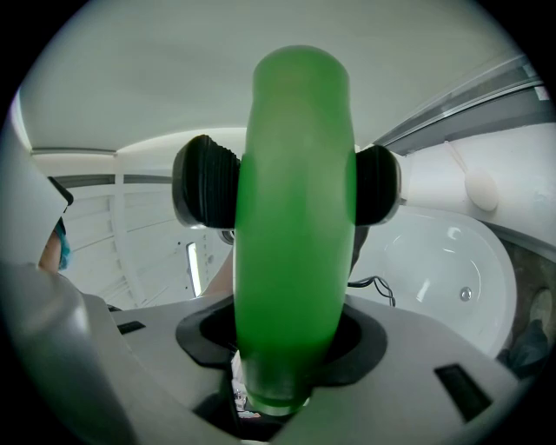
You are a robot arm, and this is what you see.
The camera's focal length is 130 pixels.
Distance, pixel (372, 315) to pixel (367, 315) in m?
The distance from pixel (372, 315) to pixel (367, 315) is 0.004m.
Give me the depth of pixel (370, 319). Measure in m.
The distance from the camera to pixel (370, 319) is 0.054m.
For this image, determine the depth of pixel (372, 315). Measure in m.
Along the camera's viewing axis, pixel (372, 315) is 0.057m out.
